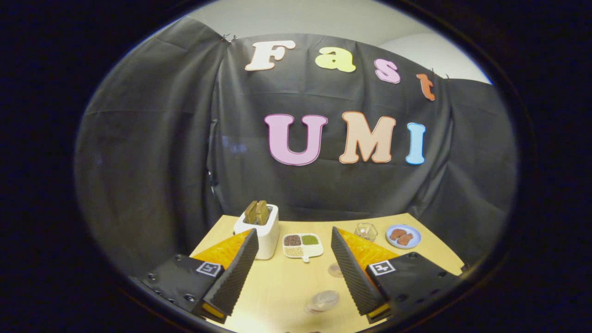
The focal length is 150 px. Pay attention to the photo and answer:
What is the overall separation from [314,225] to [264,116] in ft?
2.225

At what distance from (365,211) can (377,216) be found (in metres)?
0.109

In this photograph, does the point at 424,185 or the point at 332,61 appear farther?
the point at 424,185

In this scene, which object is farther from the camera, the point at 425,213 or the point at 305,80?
the point at 425,213

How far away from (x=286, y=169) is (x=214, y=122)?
0.522m

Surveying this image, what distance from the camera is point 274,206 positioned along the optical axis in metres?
0.578

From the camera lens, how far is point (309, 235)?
0.591 meters

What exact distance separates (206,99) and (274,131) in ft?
1.519

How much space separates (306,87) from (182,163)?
2.559ft

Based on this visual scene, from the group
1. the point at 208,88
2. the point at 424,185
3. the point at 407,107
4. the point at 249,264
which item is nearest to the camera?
the point at 249,264

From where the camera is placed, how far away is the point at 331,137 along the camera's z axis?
0.748 m

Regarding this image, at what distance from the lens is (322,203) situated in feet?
2.788

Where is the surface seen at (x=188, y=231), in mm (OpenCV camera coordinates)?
(-619, 374, 615)

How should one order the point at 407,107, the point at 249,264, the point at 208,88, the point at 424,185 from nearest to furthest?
the point at 249,264
the point at 208,88
the point at 407,107
the point at 424,185

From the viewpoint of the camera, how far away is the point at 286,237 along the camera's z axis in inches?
22.49

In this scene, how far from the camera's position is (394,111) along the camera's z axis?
70.8 cm

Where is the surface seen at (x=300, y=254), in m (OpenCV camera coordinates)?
(0.003, 0.344, 0.479)

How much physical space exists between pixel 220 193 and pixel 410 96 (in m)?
1.425

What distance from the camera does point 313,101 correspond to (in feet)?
2.297

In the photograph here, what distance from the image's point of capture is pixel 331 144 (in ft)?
2.489

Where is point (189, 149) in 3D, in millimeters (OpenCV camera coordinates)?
(-560, -137, 619)

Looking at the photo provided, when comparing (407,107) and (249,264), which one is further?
(407,107)

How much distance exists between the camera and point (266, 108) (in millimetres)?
712
